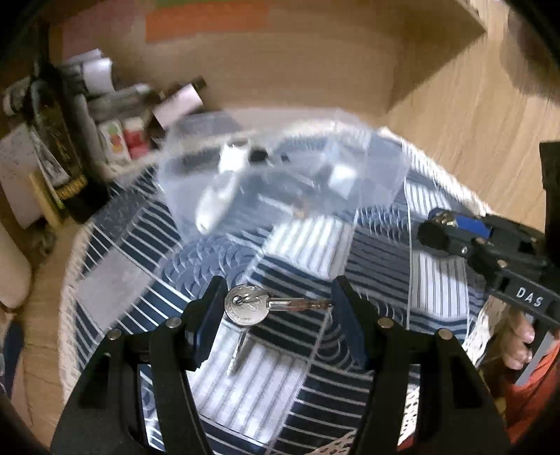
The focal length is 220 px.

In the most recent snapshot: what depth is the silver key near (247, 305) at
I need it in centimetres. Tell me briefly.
10.9 centimeters, roughly.
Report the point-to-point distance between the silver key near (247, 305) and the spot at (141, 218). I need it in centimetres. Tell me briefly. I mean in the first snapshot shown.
Somewhere around 17.7 centimeters.
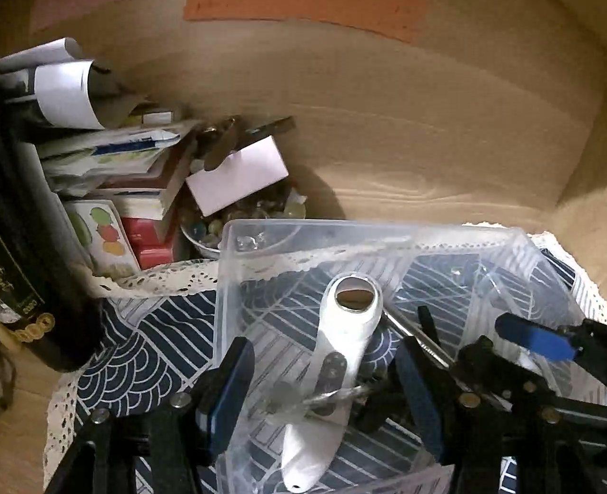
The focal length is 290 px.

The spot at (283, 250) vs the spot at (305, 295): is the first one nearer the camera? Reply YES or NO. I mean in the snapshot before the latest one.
NO
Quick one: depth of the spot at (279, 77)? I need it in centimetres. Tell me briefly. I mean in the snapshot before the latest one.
Depth: 33.2 centimeters.
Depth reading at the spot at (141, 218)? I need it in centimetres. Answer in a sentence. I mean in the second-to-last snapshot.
Its depth is about 20.7 centimeters.
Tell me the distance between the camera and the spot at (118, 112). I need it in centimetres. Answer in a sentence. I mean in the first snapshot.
It's 19.2 centimeters away.
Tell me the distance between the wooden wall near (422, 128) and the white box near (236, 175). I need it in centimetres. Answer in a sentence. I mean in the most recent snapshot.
I'd say 19.3 centimeters.
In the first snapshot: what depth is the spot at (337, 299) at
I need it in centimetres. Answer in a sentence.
Its depth is about 10.6 centimeters.
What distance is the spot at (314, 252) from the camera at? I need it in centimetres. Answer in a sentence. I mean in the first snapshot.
It's about 20.0 centimeters away.
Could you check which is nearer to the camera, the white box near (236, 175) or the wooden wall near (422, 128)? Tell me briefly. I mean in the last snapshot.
Closer: the white box
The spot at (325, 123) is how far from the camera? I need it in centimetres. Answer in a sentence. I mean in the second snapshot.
It's 26.0 centimeters away.
